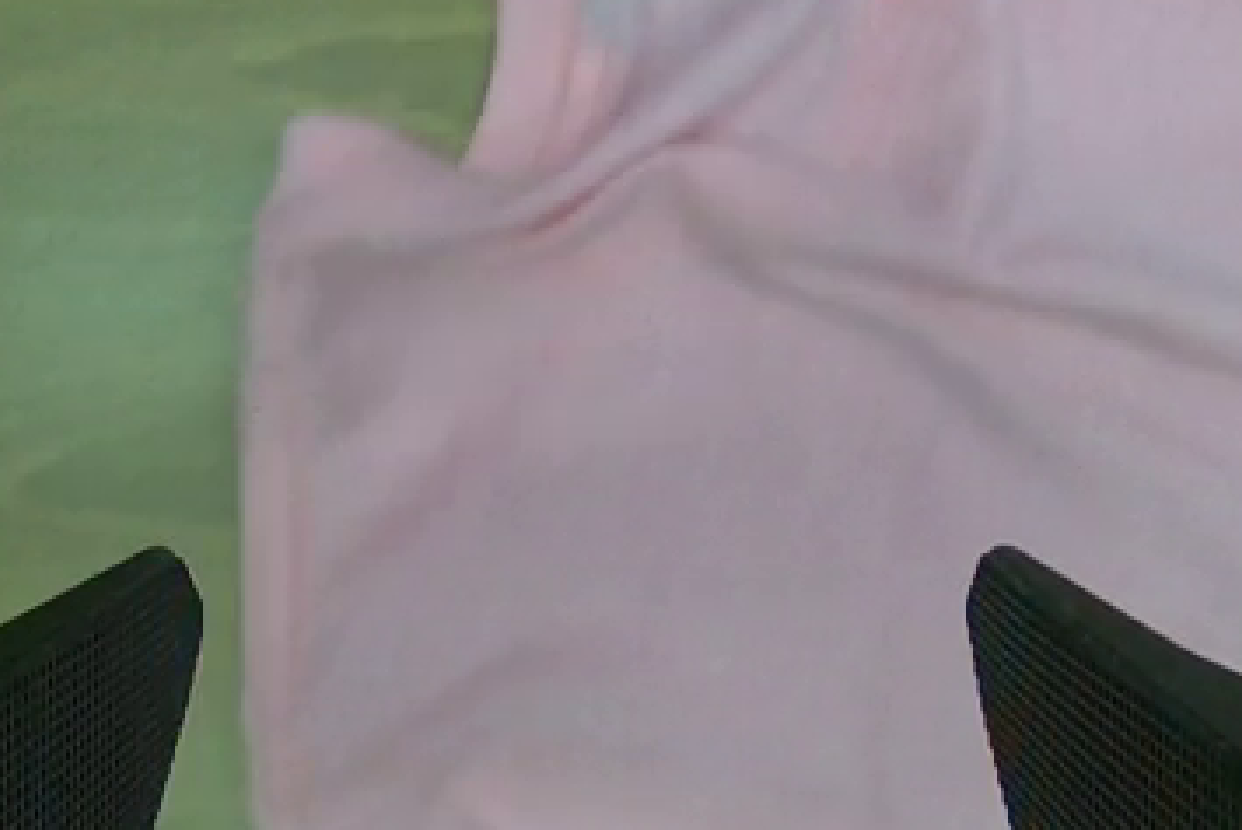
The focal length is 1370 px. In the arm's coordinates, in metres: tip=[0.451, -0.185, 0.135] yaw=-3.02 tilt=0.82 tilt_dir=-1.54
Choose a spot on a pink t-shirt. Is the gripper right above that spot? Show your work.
Pink t-shirt: at (1117, 106)
Going straight down, the gripper lands at: (541, 472)
Error right in the picture ≈ 0.114 m
Error up in the picture ≈ 0.072 m
Picture right, in the arm's axes = (cos(yaw), sin(yaw)) = (cos(-3.02), sin(-3.02)) = (-0.993, -0.121)
Picture up, in the arm's axes = (-sin(yaw), cos(yaw)) = (0.121, -0.993)
Move = error right × picture right + error up × picture up = 0.114 × (-0.993, -0.121) + 0.072 × (0.121, -0.993) = (-0.104, -0.085) m
New position = tip + move = (0.451, -0.185) + (-0.104, -0.085) = (0.347, -0.270) m
Distance to move = √((-0.104)² + (-0.085)²) = 0.134 m
Lined up (within 0.02 m)? 0.134 ≥ 0.02, so no
